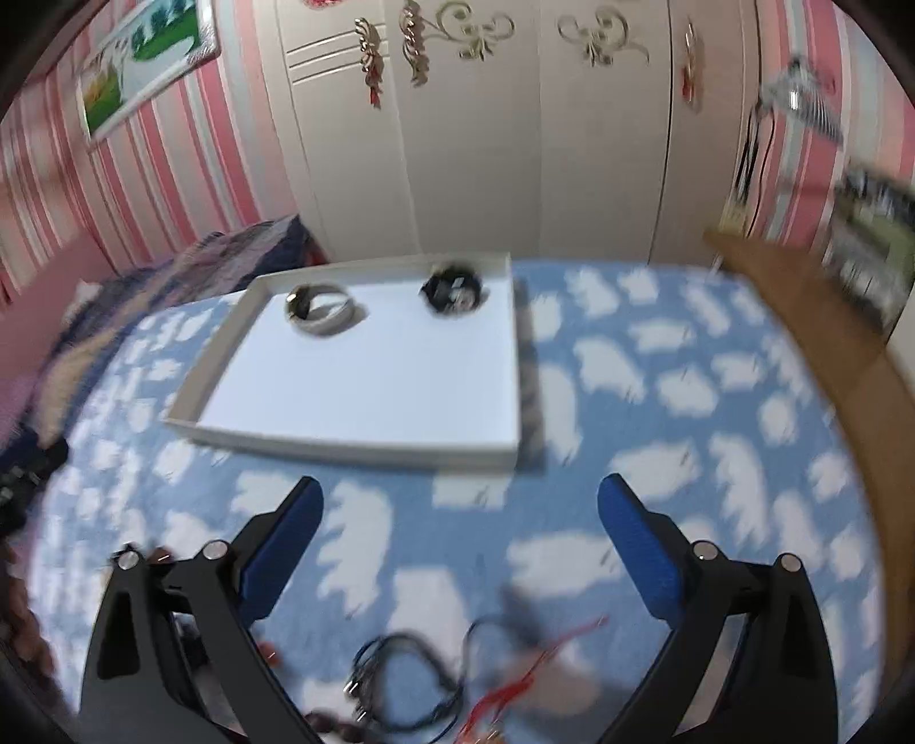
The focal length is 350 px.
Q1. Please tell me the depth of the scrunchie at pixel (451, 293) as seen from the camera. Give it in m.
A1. 0.358m, roughly.

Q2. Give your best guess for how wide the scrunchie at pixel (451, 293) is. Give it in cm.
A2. 6.3cm

